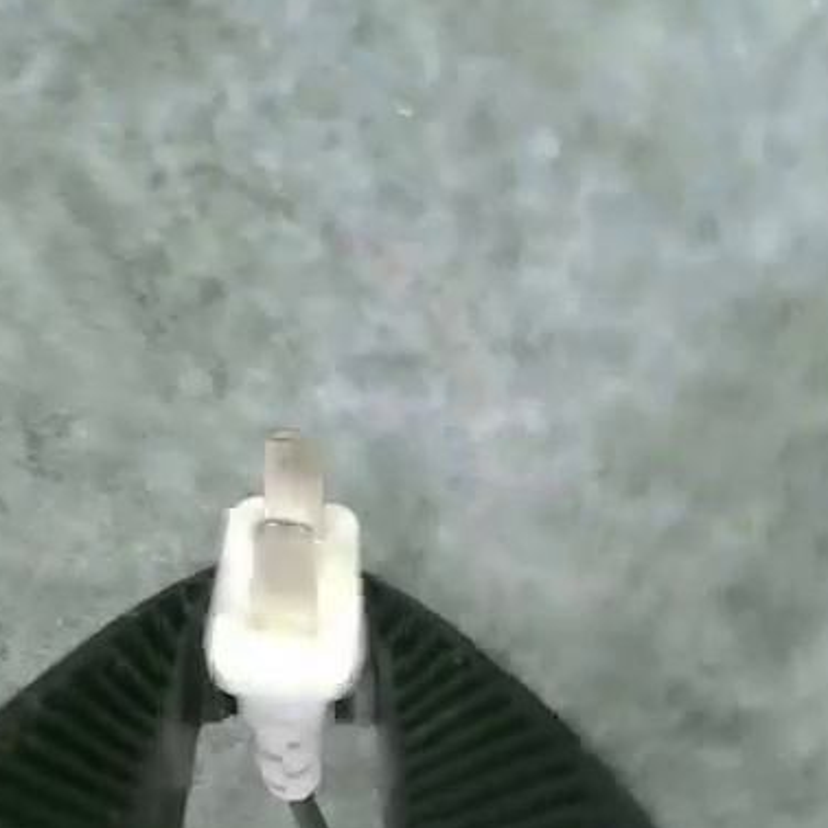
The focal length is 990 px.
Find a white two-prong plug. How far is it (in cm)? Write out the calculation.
Position in the image: (283, 638)
Endpoints: (209, 617), (362, 617)
Apparent size = 362 − 209 = 153 px
Real size ≈ 1.8 cm
Distance from the camera = focal length × real size / apparent size = 990 × 1.8 / 153 = 11.6 cm
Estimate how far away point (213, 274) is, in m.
0.127
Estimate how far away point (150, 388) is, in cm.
13.5
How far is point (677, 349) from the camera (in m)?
0.126
